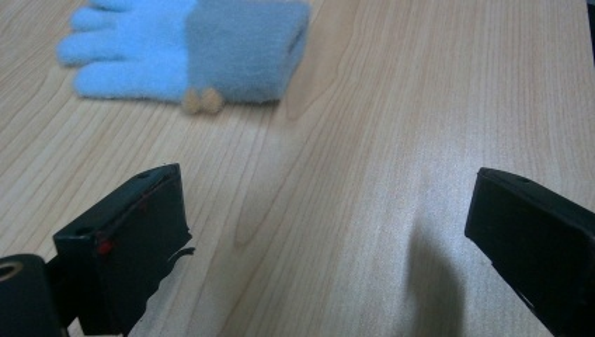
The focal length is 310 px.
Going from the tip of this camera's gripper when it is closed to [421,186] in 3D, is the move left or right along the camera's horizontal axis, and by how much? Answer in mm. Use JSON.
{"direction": "right", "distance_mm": 39}

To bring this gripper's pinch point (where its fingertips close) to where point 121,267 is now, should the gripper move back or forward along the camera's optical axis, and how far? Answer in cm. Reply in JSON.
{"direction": "back", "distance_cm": 5.0}

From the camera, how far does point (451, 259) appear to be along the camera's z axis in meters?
0.11

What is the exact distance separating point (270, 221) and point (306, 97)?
0.200 ft

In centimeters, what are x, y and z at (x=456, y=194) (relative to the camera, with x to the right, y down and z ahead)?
(6.2, 1.0, 11.8)

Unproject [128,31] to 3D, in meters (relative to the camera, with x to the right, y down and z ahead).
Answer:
(-0.084, -0.068, 0.150)

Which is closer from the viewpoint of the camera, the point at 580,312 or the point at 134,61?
the point at 580,312

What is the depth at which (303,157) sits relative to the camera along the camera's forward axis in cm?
12.7

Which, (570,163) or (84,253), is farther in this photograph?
(570,163)

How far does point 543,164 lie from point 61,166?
0.20 meters

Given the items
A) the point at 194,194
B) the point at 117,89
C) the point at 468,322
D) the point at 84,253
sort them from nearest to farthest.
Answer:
the point at 84,253 < the point at 468,322 < the point at 194,194 < the point at 117,89

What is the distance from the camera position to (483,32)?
0.520 feet

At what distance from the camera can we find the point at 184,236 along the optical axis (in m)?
0.10

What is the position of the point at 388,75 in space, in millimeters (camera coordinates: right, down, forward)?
(44, -45, 147)

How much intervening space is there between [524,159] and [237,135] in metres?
0.12

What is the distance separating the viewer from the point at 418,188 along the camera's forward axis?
0.12 m

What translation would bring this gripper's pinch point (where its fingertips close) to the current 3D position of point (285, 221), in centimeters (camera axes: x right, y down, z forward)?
(-1.4, 1.2, 0.1)

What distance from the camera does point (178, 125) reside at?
13.7cm

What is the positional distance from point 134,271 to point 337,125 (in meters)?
0.10

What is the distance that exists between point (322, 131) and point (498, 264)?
8.0cm

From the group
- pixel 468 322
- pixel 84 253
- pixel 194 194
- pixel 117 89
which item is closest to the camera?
pixel 84 253

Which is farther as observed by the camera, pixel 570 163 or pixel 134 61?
pixel 134 61

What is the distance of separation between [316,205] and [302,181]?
11mm

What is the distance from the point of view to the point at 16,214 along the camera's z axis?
120 mm

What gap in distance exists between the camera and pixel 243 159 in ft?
0.42

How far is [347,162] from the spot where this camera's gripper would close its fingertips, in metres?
0.02

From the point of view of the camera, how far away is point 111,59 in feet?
0.49
